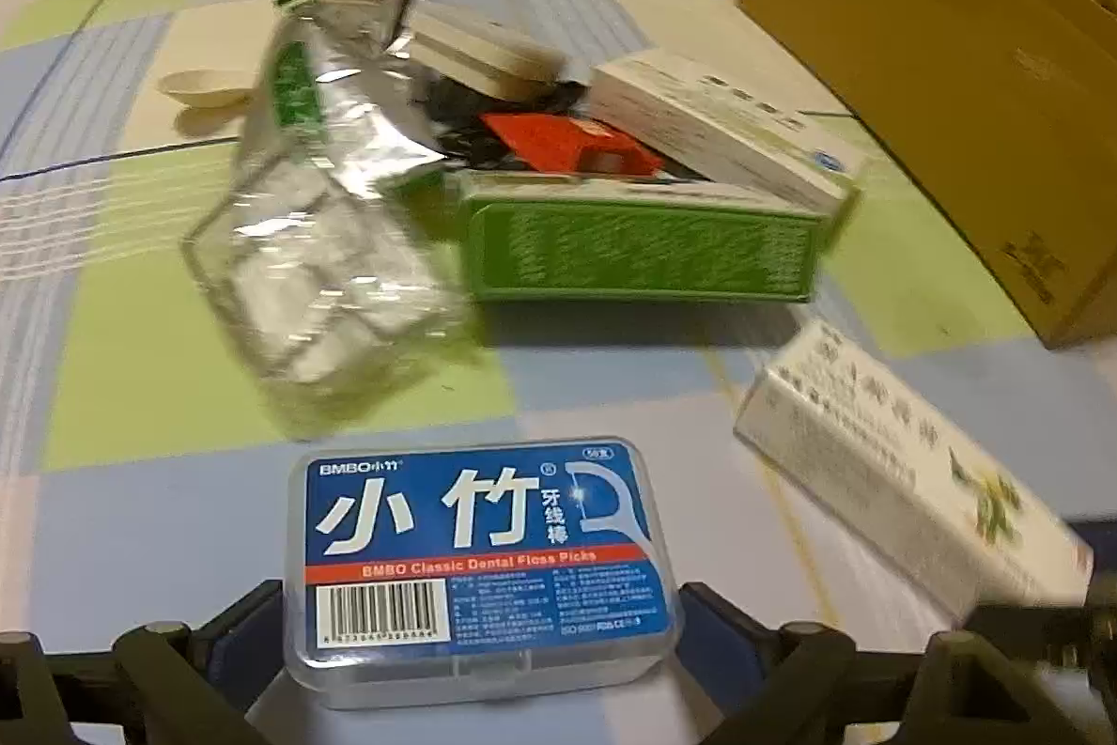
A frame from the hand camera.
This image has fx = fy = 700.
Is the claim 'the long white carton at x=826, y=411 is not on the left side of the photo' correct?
yes
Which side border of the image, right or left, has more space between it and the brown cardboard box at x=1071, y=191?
left
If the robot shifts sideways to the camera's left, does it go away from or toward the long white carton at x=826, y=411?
away from
